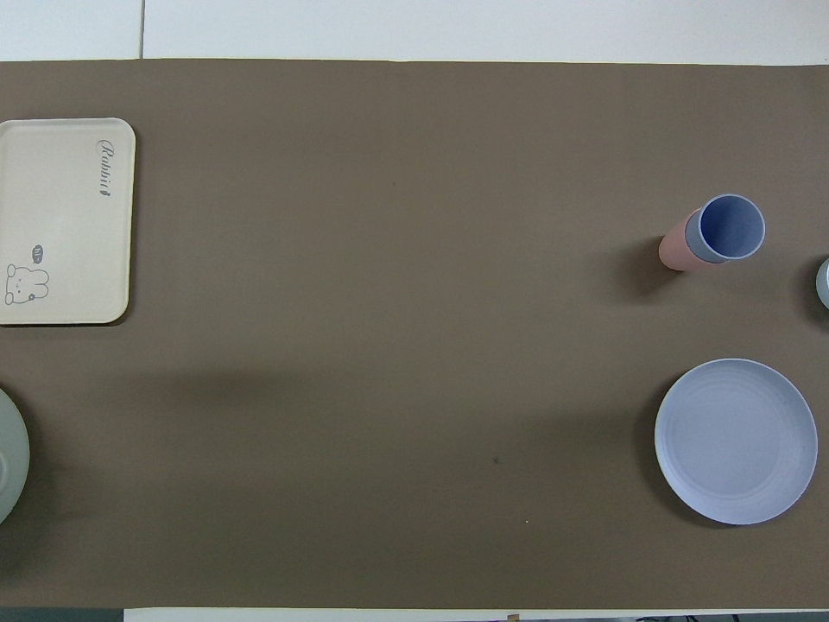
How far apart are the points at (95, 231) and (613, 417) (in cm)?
79.8
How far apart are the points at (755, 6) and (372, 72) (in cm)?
60.2
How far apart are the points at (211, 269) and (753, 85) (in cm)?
86.0
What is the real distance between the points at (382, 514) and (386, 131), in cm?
55.7
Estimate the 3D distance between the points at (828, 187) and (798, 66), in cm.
19.0
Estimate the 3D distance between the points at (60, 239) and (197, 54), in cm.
34.5
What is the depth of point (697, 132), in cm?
88.6
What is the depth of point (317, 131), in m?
0.889
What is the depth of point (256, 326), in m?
0.854
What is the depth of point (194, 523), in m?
0.825
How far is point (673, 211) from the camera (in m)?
0.880
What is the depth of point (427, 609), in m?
0.811
